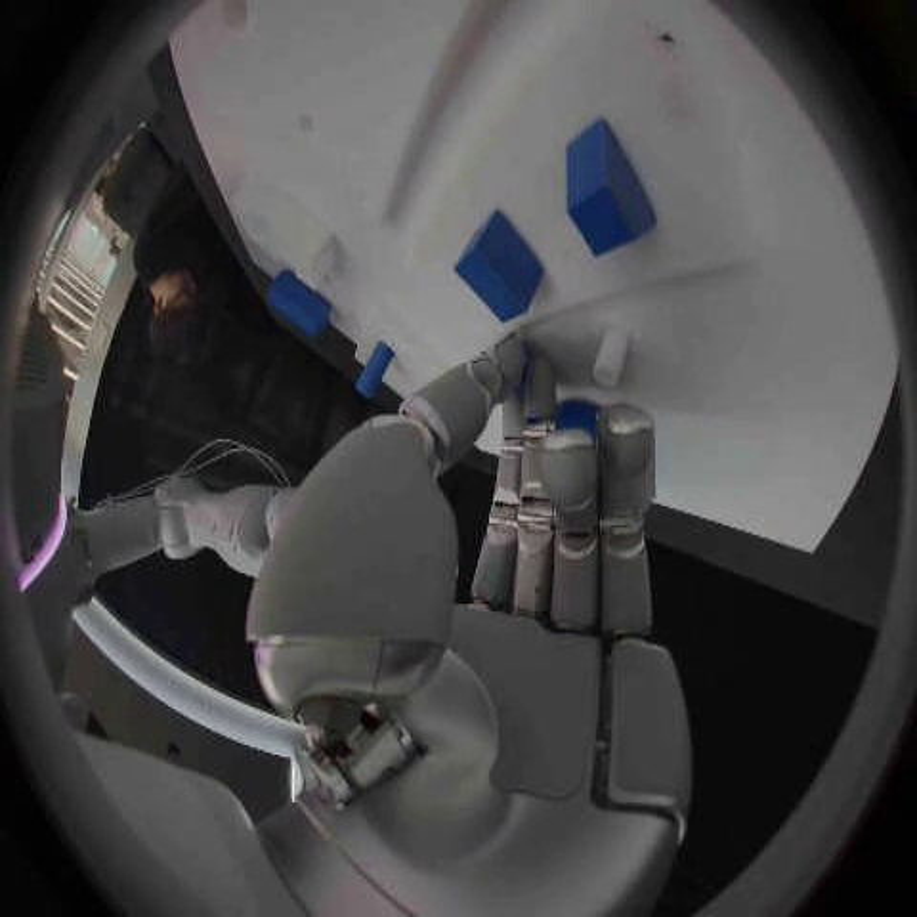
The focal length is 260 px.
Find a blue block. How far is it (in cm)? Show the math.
Position in the image: (497, 262)
Opposite edges: (475, 237), (530, 300)
Span in the image = √((530 - 475)² + (300 - 237)²) = 84 px
Real span ≈ 2.0 cm
Distance = focal length × real span / span in the image = 260 × 2.0 / 84 = 6.2 cm
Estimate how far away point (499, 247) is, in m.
0.06
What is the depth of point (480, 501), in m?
1.01
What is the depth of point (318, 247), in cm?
12.3
